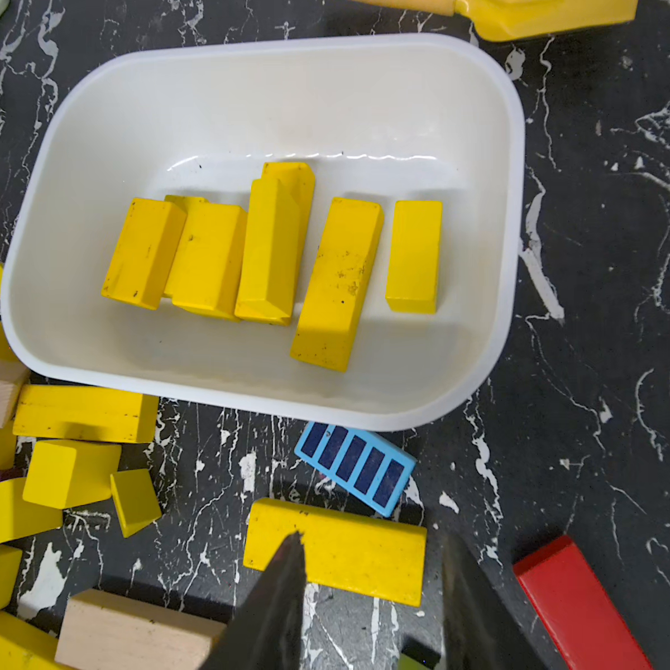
Query: what's the side-to-side gap from the fingers to the yellow bar located at <353, 556>
Roughly is fine.
Result: 11 millimetres left
Query: which way to nudge the arm for the tub located at <230, 91>, left or right
Result: left
Query: What depth does the camera see the tub located at <230, 91> at? Roughly is fine.
Result: 207 millimetres
Query: Is the blue striped block located at <356, 468> at a distance of less than 50 millimetres from the tips of the gripper fingers? (yes/no)
Result: no
Query: Estimate how much forward motion is left before the fingertips draw even with the yellow bar located at <353, 556>. Roughly is fine.
Result: 56 millimetres
